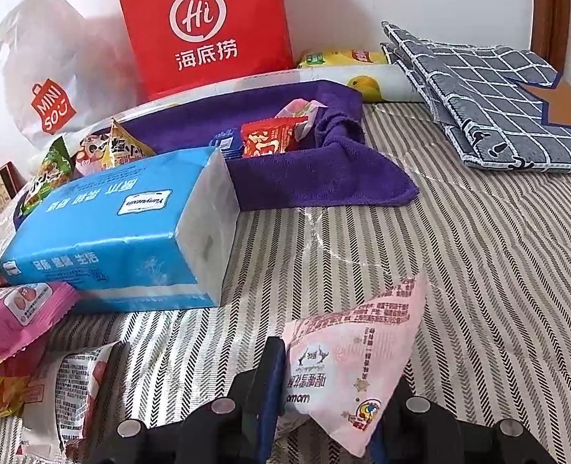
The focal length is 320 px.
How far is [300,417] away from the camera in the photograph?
8.5cm

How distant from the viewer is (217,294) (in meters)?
0.161

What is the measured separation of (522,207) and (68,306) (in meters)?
0.302

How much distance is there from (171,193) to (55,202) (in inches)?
4.12

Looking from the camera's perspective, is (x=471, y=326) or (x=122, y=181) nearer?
(x=471, y=326)

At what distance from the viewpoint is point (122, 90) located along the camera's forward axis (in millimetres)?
427

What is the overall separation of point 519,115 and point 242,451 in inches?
14.16

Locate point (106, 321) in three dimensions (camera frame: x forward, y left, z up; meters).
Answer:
(0.162, 0.110, -0.050)

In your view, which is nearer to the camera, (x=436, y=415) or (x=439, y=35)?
(x=436, y=415)

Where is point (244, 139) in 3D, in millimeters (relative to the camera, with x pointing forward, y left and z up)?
(241, 33, 73)

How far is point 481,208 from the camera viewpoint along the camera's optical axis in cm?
18.6

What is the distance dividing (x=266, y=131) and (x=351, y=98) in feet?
0.455

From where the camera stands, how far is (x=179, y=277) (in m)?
0.139

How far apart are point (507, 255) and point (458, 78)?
0.230 meters

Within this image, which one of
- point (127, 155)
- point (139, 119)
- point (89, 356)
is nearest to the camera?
point (89, 356)

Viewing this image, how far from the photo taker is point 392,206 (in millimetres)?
200

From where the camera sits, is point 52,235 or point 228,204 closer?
point 52,235

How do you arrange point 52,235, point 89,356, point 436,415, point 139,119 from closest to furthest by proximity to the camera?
point 436,415
point 89,356
point 52,235
point 139,119

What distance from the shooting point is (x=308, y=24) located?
0.439m

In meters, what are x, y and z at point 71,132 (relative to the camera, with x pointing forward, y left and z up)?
(0.420, 0.362, 0.176)

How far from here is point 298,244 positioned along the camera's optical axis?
0.611 feet

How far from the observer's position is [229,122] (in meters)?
0.359

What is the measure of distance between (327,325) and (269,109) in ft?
1.037
